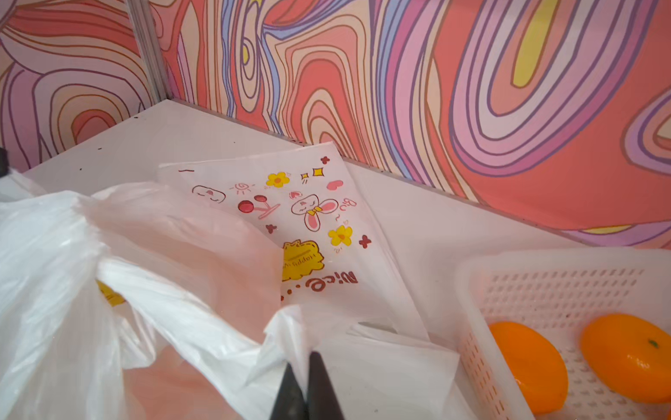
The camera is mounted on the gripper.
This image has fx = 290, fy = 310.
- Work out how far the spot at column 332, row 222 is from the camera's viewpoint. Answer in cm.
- 44.6 cm.
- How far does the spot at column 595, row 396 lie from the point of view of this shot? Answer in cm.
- 33.1 cm.
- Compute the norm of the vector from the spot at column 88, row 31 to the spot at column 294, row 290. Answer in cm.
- 64.8 cm.
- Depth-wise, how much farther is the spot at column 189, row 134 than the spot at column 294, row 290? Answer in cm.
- 23.0 cm.
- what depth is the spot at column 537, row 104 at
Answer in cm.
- 45.3 cm.
